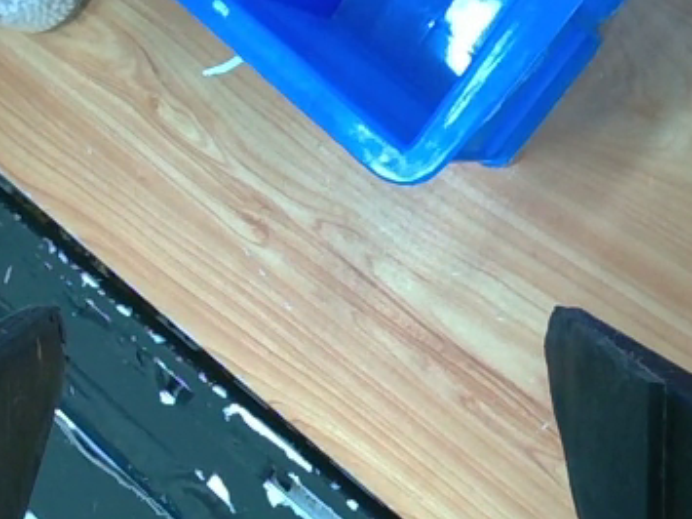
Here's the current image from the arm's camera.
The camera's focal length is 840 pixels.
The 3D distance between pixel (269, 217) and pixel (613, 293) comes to 13.2 cm.
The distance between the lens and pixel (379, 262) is 31.1 cm.
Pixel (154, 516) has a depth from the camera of 36.8 cm.
